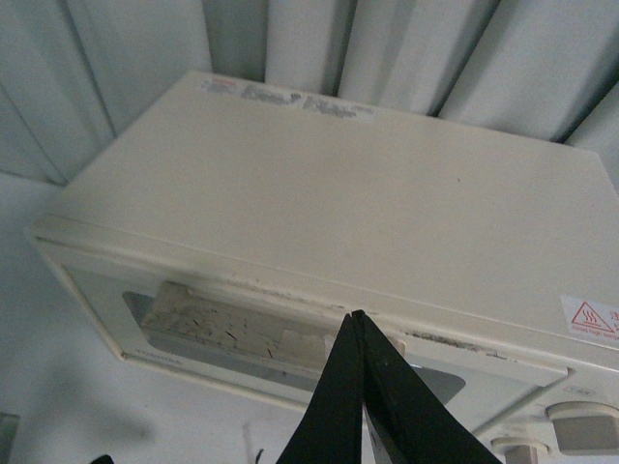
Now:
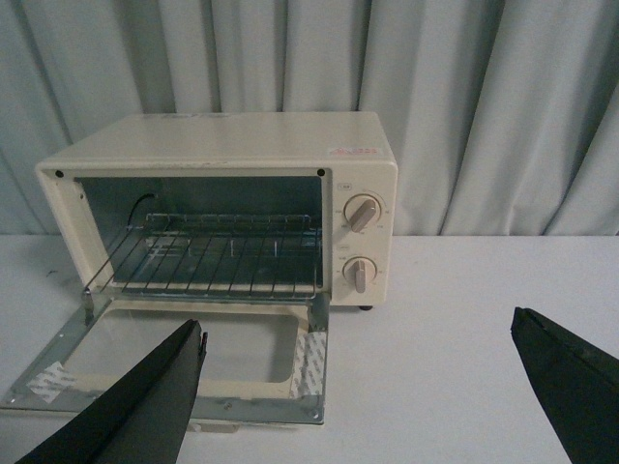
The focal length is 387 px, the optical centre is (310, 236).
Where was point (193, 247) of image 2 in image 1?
hidden
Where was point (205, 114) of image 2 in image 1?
[313, 98]
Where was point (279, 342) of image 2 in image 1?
out of view
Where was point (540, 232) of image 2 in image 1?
out of view
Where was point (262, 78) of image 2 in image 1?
[428, 61]
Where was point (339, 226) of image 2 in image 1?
[526, 417]
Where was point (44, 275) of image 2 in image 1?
hidden
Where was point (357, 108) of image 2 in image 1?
[565, 137]
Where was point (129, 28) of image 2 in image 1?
out of view
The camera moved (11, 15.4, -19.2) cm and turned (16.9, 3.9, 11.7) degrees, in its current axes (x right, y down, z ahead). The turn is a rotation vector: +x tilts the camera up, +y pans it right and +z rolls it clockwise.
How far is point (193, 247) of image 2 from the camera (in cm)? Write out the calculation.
In image 1: hidden, so can't triangulate
Depth by eye: about 54.4 cm
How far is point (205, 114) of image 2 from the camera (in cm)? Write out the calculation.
In image 1: (313, 98)
Lens distortion: small
Corrected for the turn = (313, 98) rotated by (-16.9, -3.9, -11.7) degrees = (272, 221)
Parallax in y = 221 - 114 = 107 px
Pixels from centre = 221 - 236 = -15 px
Depth = (focal length * move down - pixels from centre * move ahead) / parallax = (387 * 15.4 - (-15) * (-19.2)) / 107 = (5959.8 - 288) / 107 = 5671.8 / 107 = 53.0 cm
